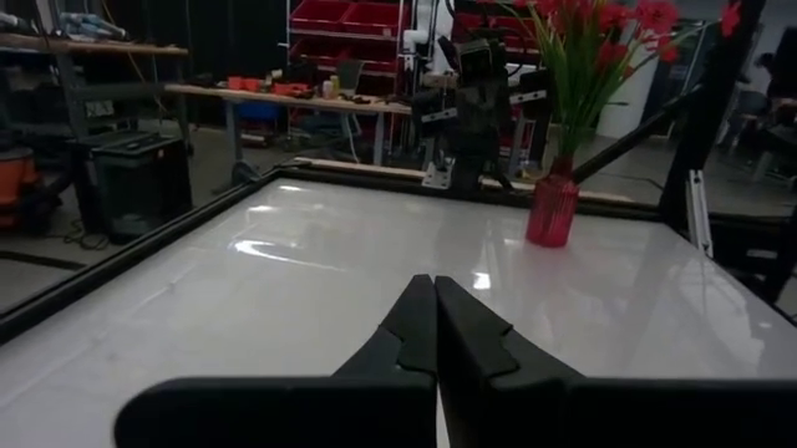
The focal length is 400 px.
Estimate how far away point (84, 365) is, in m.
0.31
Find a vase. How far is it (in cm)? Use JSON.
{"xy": [552, 213], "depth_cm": 57.7}
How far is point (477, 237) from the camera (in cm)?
60.3
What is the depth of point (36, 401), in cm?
27.8
